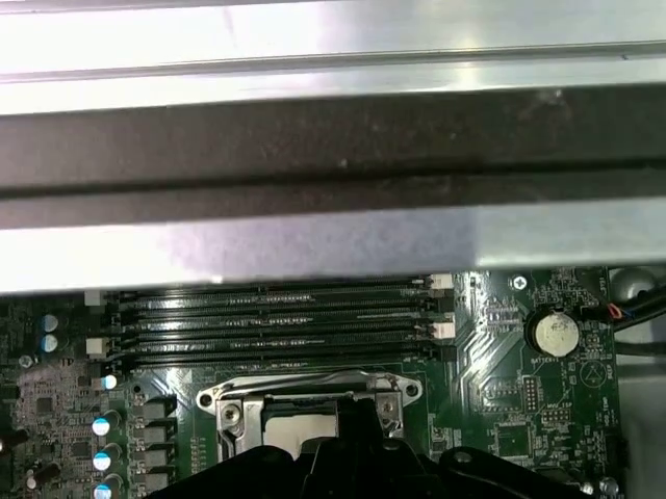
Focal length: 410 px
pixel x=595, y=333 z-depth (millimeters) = 190
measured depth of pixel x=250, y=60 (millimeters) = 218
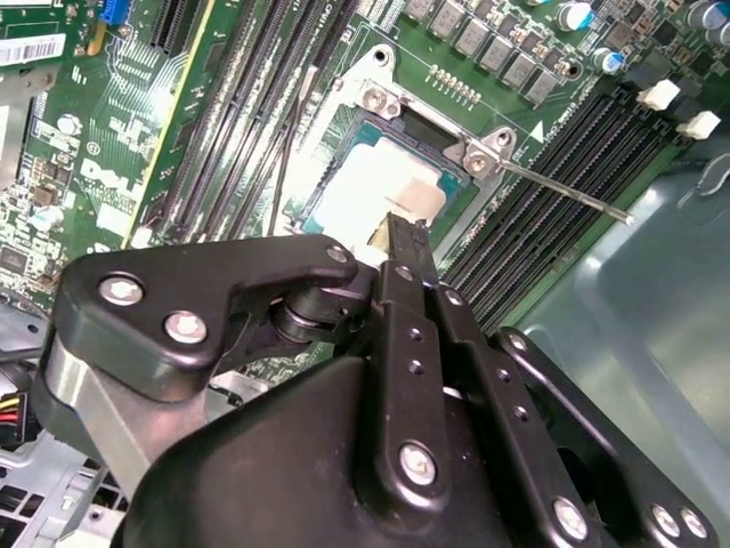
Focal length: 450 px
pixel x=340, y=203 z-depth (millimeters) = 181
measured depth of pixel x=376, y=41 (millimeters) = 158
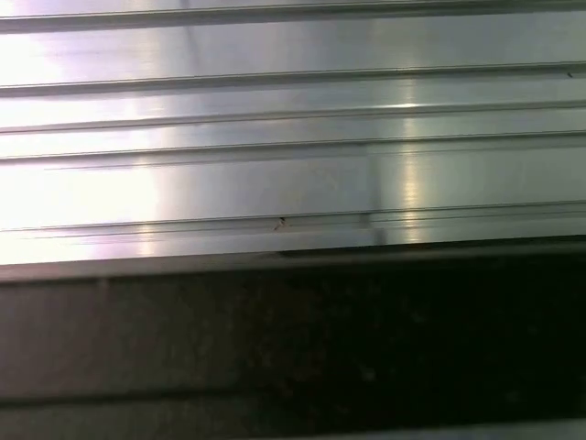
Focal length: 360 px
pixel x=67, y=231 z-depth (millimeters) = 211
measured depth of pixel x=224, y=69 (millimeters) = 202
